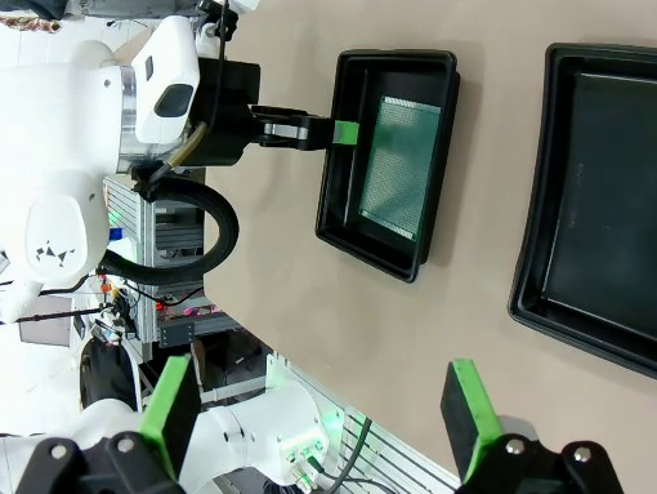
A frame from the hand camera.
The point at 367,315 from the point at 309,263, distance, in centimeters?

~10.7 centimeters.

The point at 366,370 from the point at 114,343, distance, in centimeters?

~160.0 centimeters.

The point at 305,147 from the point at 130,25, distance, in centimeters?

~308.7 centimeters.

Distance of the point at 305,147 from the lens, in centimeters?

~37.2 centimeters.

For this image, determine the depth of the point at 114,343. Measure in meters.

~1.749 meters.

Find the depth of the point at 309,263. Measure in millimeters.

~538 millimeters.

